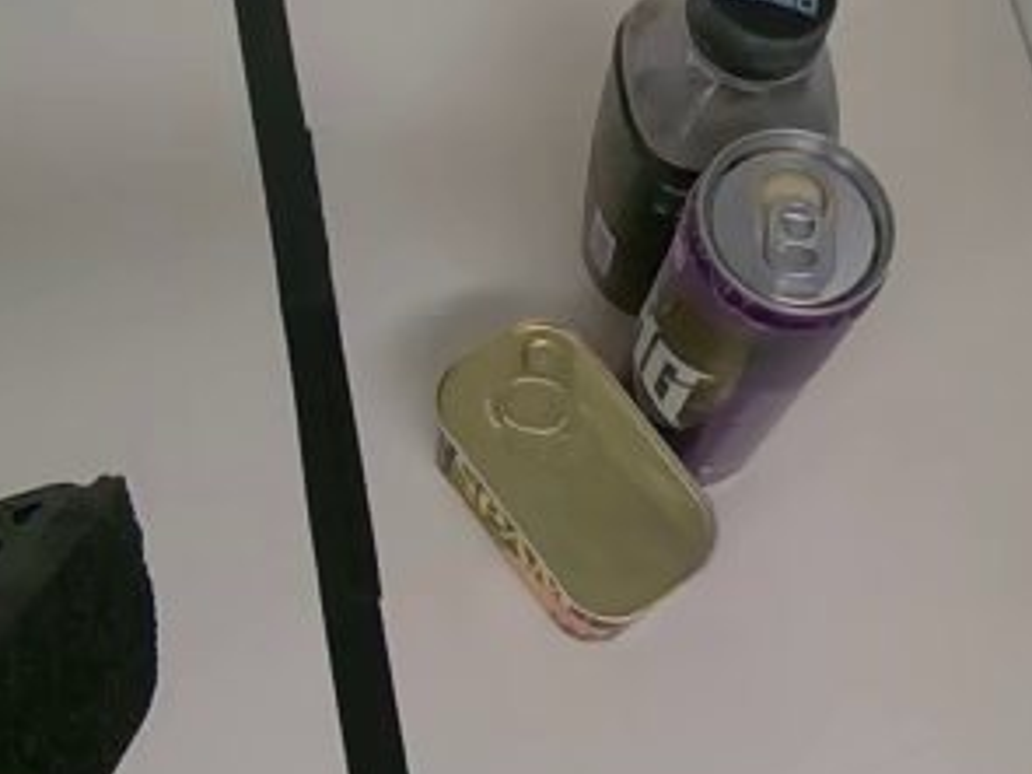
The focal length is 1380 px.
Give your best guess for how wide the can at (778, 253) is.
For the can at (778, 253), the width is 5.3 centimeters.

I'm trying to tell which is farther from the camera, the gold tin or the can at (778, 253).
Comparing how far the gold tin and the can at (778, 253) are from the camera, the farther is the gold tin.

